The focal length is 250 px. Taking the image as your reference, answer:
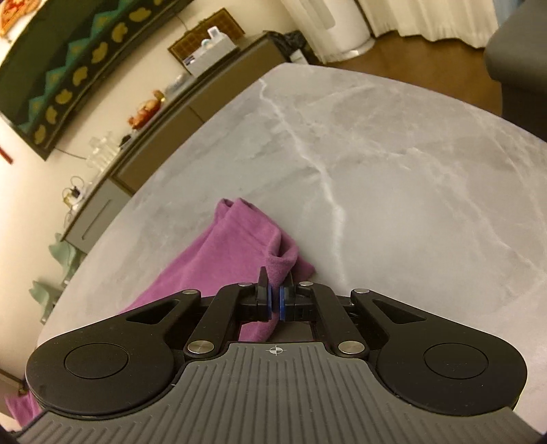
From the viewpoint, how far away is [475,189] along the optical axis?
0.15 metres

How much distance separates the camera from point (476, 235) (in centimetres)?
13.9

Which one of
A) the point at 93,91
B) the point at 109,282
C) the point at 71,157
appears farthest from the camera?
the point at 71,157

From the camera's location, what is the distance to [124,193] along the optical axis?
1201 mm

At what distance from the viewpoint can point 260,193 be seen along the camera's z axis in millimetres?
293

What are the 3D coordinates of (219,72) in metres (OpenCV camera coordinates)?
(-0.290, -0.729, 1.068)

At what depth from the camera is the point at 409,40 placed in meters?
1.06

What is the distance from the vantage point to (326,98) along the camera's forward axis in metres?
0.33

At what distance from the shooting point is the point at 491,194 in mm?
144

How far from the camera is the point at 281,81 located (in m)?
0.45

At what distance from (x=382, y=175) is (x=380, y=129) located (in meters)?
0.07

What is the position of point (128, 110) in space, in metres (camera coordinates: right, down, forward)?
(-0.885, -0.657, 1.206)

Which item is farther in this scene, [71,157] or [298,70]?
[71,157]

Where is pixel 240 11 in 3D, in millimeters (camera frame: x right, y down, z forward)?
(-228, -1226, 1093)

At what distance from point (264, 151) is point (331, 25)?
1203 millimetres

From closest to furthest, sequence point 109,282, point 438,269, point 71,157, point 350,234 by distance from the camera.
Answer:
1. point 438,269
2. point 350,234
3. point 109,282
4. point 71,157

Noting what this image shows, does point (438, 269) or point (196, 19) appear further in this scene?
point (196, 19)

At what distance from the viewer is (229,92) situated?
1116 millimetres

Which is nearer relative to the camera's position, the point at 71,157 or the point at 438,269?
the point at 438,269

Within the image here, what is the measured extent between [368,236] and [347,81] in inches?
10.22

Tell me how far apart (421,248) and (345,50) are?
55.31 inches

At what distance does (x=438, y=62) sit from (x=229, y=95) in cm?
103.8

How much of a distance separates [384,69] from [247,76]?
67.7 cm
